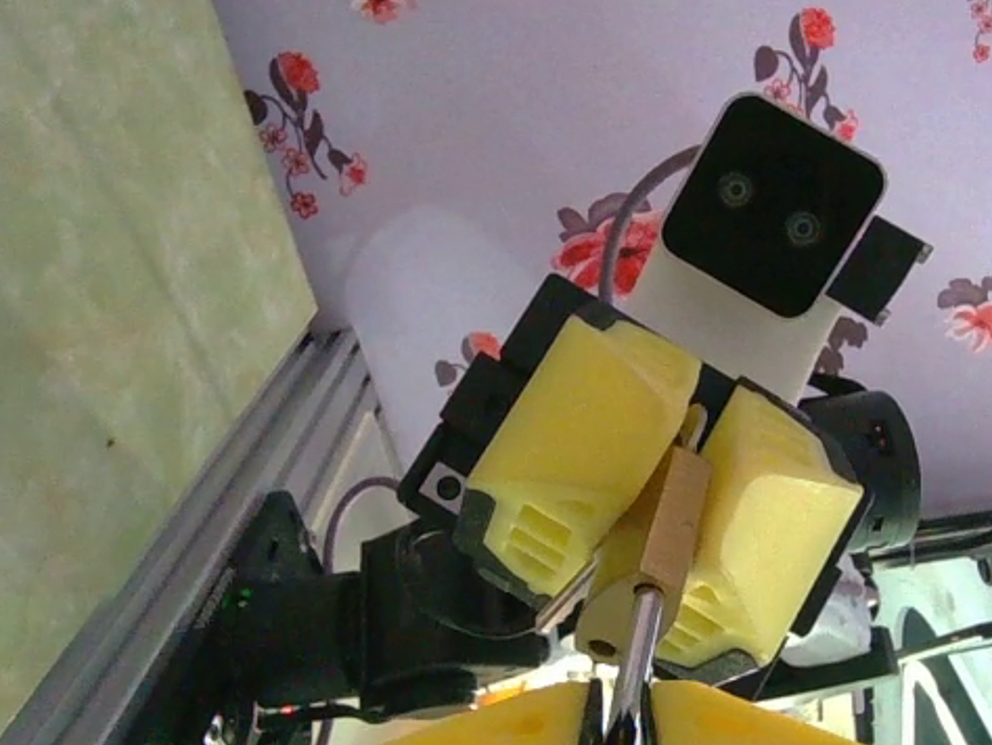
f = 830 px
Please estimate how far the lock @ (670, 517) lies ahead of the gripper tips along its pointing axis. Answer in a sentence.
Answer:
Projected onto the approach axis, the distance from the fingertips to the lock @ (670, 517) comes to 2.5 cm.
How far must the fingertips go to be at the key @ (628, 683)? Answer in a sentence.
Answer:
The distance separating the key @ (628, 683) from the fingertips is 0.2 cm.
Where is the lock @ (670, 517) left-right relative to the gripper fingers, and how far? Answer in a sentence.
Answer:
The side-to-side move that centers the gripper on the lock @ (670, 517) is 0.6 cm right.
